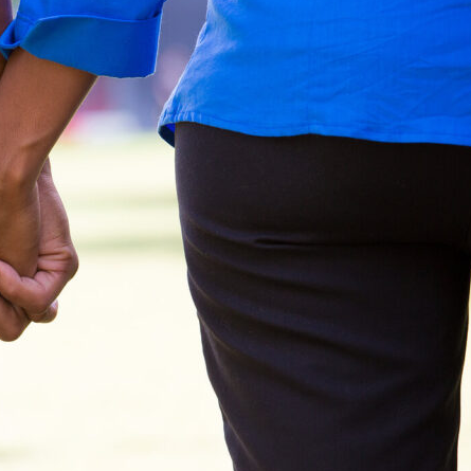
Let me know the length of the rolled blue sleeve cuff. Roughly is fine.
12 cm.

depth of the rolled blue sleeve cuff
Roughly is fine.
155 cm.

